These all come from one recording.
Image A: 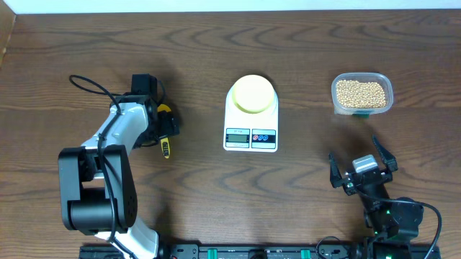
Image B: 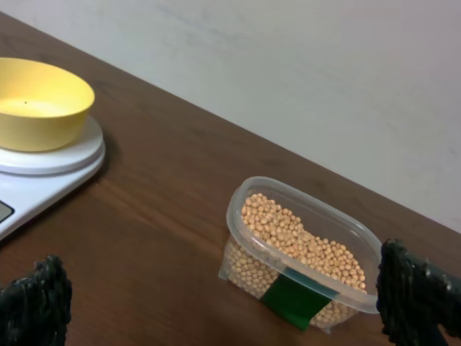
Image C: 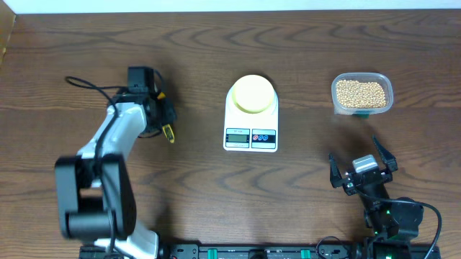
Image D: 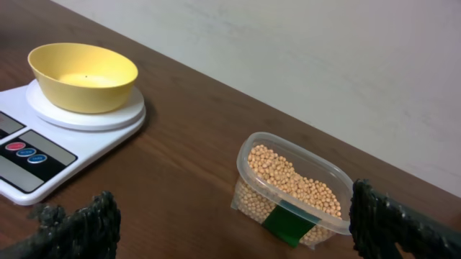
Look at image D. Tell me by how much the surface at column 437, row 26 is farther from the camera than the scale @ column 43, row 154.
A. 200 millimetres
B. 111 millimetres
A. 200 millimetres
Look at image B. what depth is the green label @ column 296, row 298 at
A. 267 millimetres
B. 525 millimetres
A. 267 millimetres
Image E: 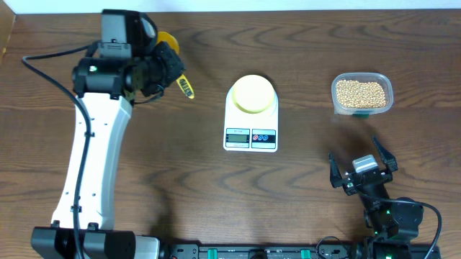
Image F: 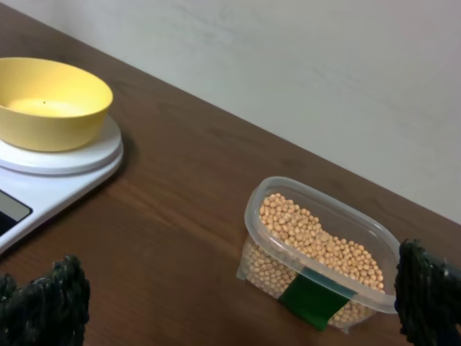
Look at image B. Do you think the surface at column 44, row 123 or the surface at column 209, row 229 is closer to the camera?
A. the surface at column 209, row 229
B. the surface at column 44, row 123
B. the surface at column 44, row 123
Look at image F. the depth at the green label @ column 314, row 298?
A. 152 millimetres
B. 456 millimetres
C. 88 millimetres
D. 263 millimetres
D. 263 millimetres
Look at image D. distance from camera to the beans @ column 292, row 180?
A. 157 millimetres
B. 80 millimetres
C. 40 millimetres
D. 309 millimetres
D. 309 millimetres
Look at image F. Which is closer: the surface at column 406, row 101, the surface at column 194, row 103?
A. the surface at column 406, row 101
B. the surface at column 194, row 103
A. the surface at column 406, row 101
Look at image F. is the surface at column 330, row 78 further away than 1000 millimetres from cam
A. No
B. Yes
A. No
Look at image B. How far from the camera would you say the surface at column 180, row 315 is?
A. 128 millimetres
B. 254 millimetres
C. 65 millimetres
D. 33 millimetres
B. 254 millimetres
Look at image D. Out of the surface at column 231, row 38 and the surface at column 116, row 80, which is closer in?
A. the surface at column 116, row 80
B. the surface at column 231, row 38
A. the surface at column 116, row 80
